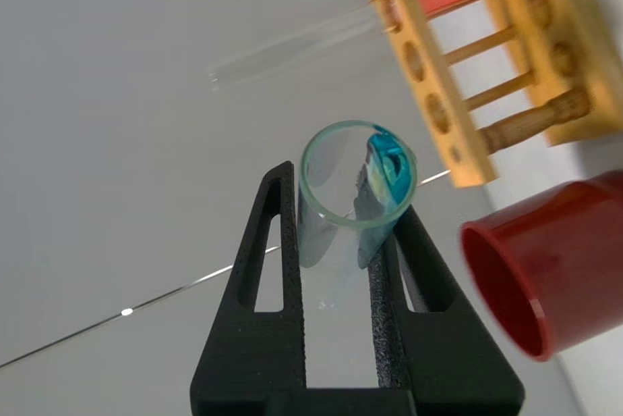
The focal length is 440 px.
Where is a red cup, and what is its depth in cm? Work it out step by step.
Pixel: (580, 256)
Edges: (554, 187), (618, 324)
Span in the image = √((618 − 554)² + (324 − 187)²) = 151 px
Real span ≈ 7.5 cm
Depth = focal length × real span ÷ span in the image = 440 × 7.5 ÷ 151 = 21.9 cm
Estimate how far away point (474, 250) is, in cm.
27.9
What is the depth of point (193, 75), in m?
0.442
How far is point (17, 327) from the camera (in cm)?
45.0
